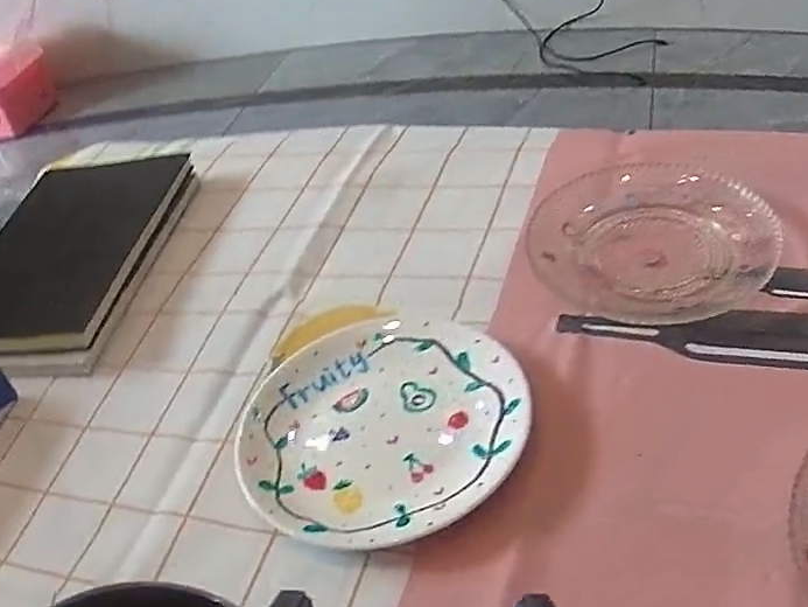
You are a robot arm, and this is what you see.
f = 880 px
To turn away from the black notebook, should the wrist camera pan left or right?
right
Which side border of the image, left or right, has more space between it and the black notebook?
right
